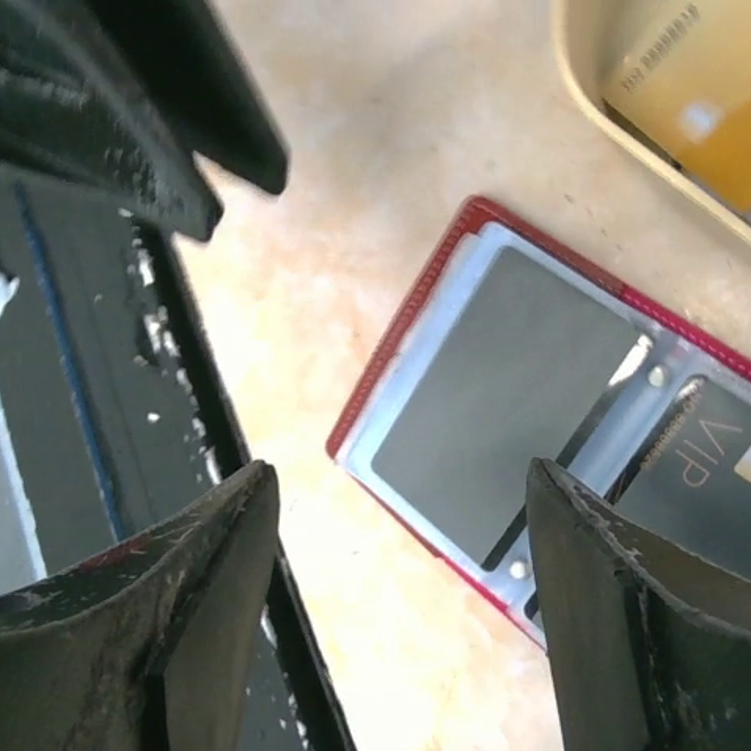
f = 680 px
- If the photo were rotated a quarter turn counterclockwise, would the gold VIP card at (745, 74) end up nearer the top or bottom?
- top
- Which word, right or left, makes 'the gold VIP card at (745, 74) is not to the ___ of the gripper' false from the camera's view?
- right
